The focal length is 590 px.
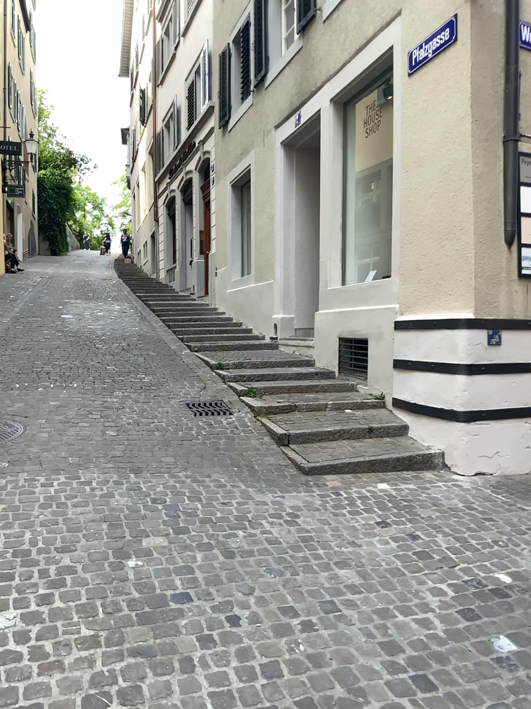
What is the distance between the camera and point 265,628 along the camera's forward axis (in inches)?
92.1

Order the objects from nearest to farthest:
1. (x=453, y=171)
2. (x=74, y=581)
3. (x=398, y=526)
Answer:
(x=74, y=581) → (x=398, y=526) → (x=453, y=171)

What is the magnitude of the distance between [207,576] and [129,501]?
0.87 m

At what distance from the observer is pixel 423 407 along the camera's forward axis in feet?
15.5

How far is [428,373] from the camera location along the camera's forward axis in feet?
15.4

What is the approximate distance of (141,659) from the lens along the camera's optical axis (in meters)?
2.10

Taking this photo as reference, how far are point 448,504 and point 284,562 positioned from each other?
1431 millimetres

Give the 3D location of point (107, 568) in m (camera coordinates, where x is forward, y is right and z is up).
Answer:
(2.65, -0.71, -1.00)

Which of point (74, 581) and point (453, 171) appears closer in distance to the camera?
point (74, 581)

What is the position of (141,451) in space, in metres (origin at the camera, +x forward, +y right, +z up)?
(4.20, -0.88, -0.75)

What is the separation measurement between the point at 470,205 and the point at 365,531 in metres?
2.73

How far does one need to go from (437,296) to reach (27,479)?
337 cm

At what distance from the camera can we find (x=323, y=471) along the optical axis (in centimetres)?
428

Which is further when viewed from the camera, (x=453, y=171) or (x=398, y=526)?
(x=453, y=171)

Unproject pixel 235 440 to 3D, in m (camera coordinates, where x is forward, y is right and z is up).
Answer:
(4.76, -0.24, -0.76)

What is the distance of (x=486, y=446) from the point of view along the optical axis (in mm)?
4527

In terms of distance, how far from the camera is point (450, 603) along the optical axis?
262 centimetres

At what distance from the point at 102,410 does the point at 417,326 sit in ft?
8.94

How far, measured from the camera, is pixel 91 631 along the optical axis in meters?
2.21

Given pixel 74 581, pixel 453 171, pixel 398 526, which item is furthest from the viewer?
pixel 453 171

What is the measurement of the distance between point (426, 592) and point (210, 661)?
110 centimetres

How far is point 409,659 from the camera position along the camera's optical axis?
2.22 meters
